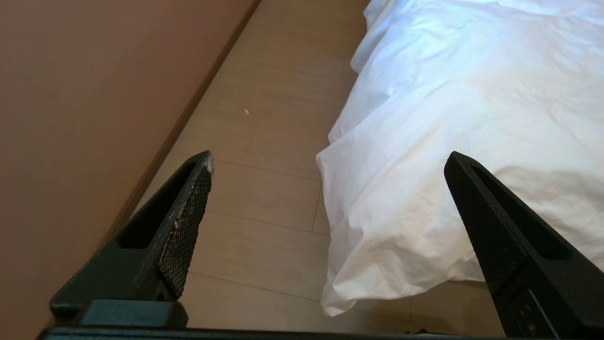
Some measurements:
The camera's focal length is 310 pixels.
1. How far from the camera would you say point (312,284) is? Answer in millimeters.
860
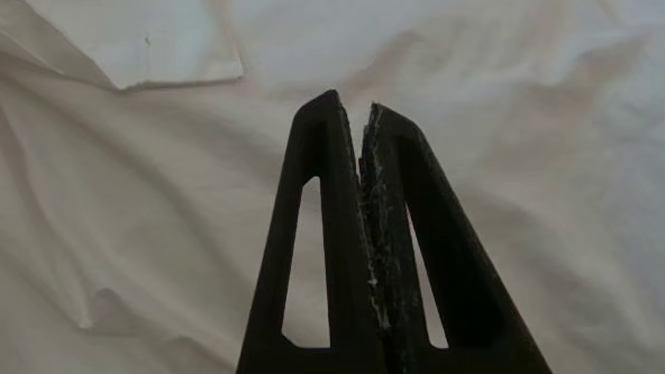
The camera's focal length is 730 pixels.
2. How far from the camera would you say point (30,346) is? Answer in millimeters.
347
